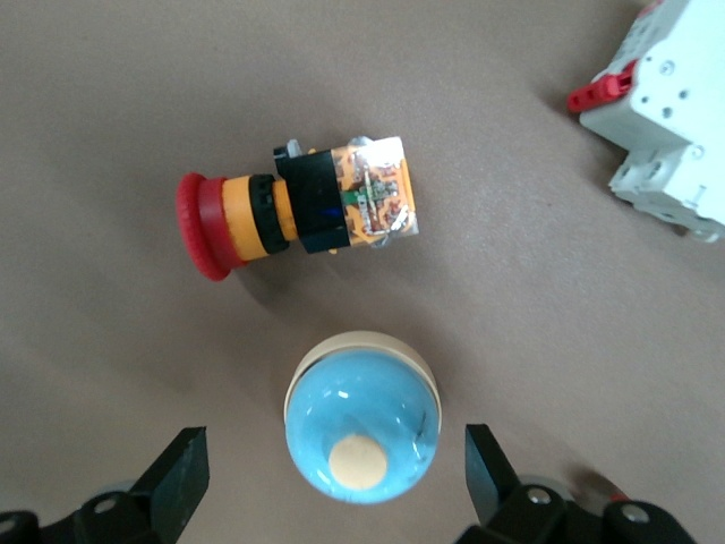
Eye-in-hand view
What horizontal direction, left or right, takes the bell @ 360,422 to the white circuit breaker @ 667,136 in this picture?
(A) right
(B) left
A
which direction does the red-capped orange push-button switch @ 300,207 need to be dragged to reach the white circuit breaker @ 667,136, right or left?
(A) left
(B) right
B
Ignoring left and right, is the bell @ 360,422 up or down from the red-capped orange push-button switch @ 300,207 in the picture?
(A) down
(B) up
A
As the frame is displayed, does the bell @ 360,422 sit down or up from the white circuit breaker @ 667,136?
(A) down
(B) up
A
